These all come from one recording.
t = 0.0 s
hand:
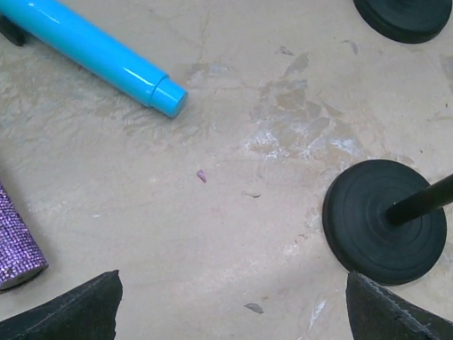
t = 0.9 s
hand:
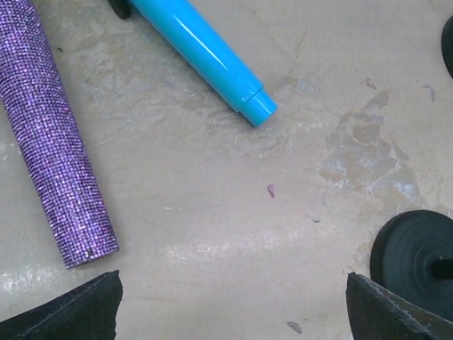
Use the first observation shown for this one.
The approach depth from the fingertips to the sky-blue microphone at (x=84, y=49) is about 210 mm.
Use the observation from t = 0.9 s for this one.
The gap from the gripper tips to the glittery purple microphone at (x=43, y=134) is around 176 mm.
